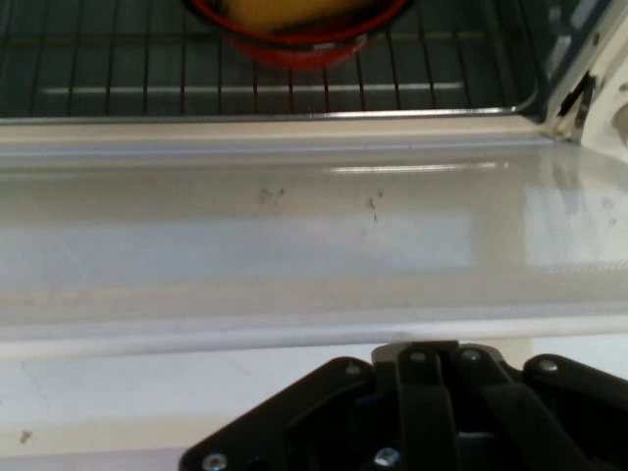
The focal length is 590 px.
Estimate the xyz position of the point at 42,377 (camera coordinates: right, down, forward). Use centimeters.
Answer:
(-16.0, 8.4, 35.2)

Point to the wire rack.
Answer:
[118, 78]

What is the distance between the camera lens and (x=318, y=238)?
1.296ft

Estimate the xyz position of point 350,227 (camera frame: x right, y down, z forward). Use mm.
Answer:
(24, -5, 400)

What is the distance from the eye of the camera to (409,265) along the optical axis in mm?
389

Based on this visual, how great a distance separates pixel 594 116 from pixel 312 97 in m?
0.17

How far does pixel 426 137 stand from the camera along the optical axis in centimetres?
38.9

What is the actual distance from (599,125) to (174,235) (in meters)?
0.28

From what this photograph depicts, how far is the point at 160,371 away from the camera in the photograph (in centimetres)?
35.4

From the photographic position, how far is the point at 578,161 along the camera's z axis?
0.42 metres

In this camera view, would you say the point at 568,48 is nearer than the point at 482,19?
Yes

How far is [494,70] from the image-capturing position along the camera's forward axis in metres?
0.41

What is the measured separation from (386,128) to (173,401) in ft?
0.70

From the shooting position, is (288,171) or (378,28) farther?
(288,171)

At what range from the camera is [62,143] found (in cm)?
36.8

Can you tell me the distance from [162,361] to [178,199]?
0.362ft

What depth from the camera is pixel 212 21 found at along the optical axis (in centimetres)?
34.5
